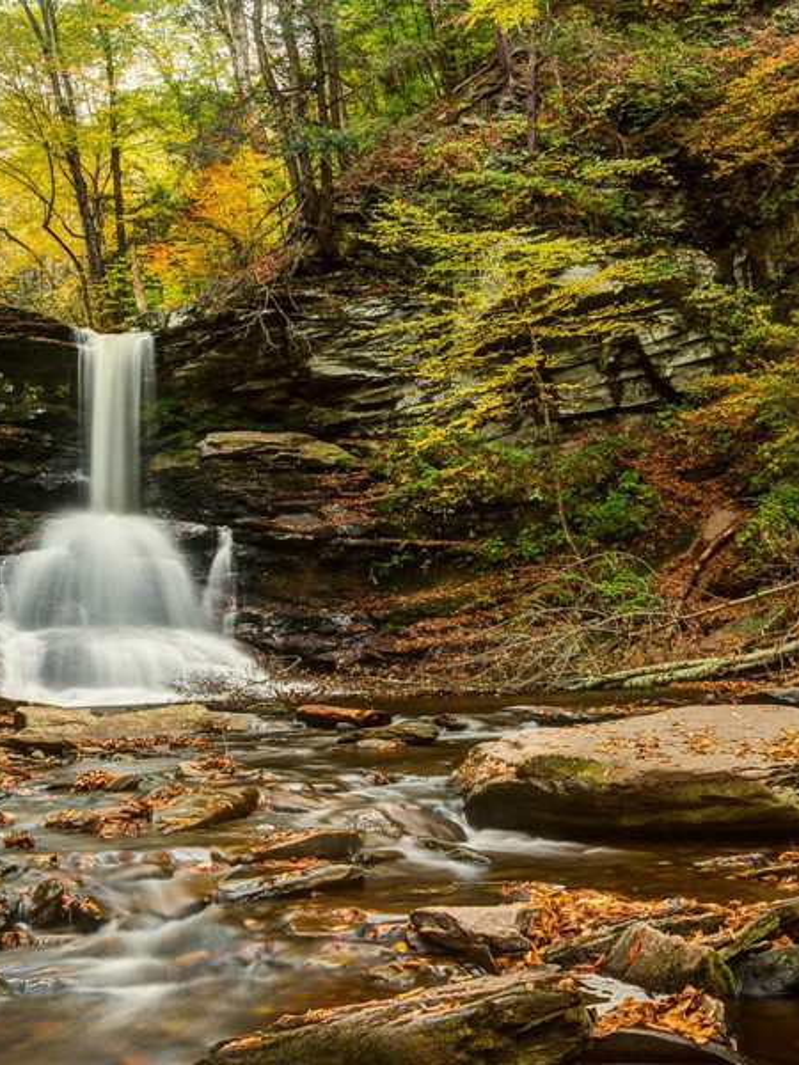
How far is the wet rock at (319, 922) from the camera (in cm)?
388.7
